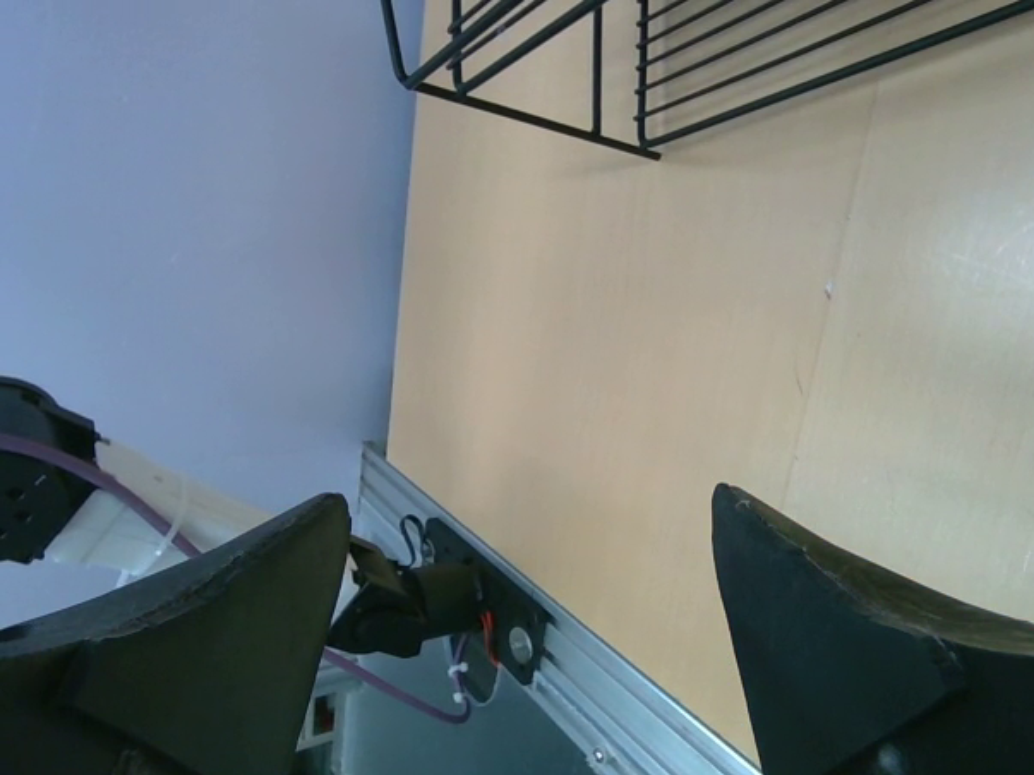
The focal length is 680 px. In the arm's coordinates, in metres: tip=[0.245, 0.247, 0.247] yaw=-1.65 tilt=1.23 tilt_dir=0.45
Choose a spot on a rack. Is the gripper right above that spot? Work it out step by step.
Rack: at (717, 60)
Where the gripper would land: (978, 479)
Offset right in the picture ≈ -0.111 m
Offset up in the picture ≈ 0.227 m
Picture right, in the arm's axes = (cos(yaw), sin(yaw)) = (cos(-1.65), sin(-1.65)) = (-0.079, -0.997)
Picture up, in the arm's axes = (-sin(yaw), cos(yaw)) = (0.997, -0.079)
Move = offset right * picture right + offset up * picture up = -0.111 * (-0.079, -0.997) + 0.227 * (0.997, -0.079) = (0.235, 0.093) m
Goal = tip + move = (0.245, 0.247) + (0.235, 0.093) = (0.480, 0.340) m
Length of the move = sqrt(0.235^2 + 0.093^2) = 0.253 m
Lined up (within 0.02 m)? 0.253 >= 0.02, so no
